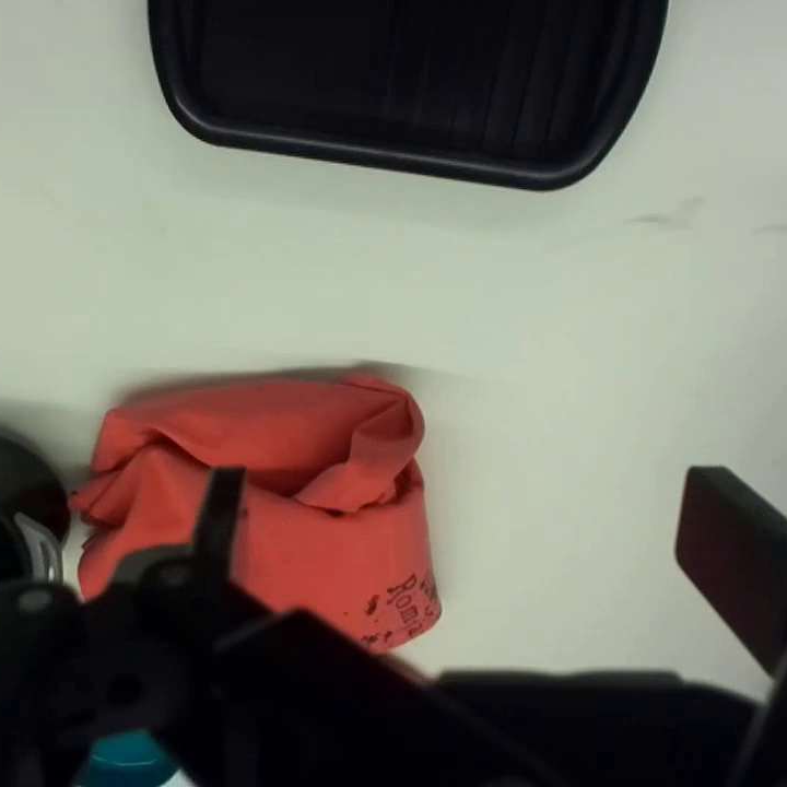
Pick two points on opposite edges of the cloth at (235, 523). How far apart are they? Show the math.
True size ≈ 21.2 cm
Opposite edges: (93, 535), (425, 508)
Size in the image = √((425 − 93)² + (535 − 508)²) = 333 px
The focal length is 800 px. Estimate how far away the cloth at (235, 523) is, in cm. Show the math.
Depth = focal length × true size ÷ size in the image = 800 × 21.2 ÷ 333 = 50.9 cm
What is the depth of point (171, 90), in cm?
42.6
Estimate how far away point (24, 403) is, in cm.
52.3
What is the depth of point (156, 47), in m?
0.422
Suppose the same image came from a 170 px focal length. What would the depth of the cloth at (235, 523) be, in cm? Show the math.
Depth = focal length × true size ÷ size in the image = 170 × 21.2 ÷ 333 = 10.8 cm
